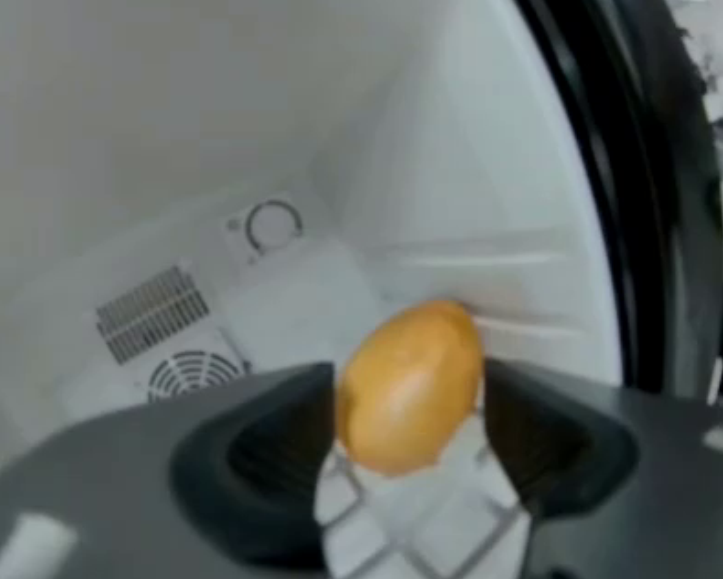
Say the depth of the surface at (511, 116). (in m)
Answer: 0.07
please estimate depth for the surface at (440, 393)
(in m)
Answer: 0.10
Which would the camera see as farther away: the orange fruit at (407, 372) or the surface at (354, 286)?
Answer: surface at (354, 286)
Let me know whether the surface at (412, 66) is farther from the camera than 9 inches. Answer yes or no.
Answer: No
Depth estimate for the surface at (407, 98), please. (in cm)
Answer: 10
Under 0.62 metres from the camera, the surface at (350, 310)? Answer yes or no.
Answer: Yes
